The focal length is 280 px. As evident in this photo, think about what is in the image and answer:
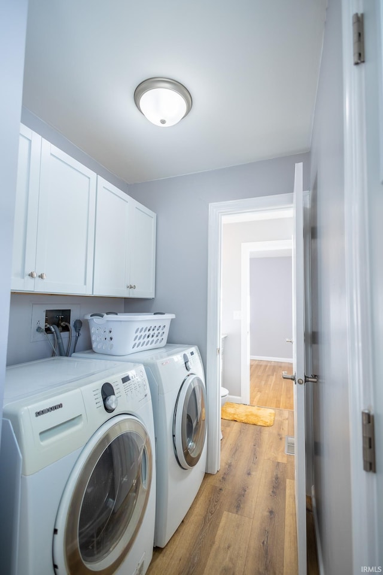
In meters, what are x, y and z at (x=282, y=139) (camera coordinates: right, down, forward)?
(0.62, -1.01, 1.89)

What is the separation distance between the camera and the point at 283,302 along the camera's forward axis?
613cm

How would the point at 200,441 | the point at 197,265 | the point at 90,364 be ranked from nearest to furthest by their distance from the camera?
the point at 90,364
the point at 200,441
the point at 197,265

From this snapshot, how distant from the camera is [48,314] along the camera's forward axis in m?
1.77

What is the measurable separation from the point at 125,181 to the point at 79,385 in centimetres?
205

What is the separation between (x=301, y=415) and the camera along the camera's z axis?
136cm

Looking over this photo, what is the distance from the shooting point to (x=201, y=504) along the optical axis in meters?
1.80

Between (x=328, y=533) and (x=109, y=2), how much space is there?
224 cm

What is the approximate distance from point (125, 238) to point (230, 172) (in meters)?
1.02

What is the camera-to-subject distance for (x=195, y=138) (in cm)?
189

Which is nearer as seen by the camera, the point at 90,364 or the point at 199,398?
the point at 90,364

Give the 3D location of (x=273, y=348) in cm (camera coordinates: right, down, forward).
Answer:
(184, 137, 620)

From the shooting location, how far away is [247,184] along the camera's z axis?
220 centimetres

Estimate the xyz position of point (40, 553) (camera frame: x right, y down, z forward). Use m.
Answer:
(-0.43, 0.75, 0.78)

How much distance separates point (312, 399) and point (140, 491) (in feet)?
3.95

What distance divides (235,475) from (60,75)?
2.76m

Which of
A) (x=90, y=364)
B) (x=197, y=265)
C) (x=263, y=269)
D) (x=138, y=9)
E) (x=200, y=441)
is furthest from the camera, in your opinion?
(x=263, y=269)

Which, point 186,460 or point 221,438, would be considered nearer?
point 186,460

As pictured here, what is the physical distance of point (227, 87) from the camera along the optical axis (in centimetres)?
145

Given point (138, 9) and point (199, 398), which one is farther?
point (199, 398)

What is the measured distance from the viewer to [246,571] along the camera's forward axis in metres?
1.36

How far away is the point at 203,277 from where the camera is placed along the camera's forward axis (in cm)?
227

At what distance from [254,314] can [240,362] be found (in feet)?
9.49
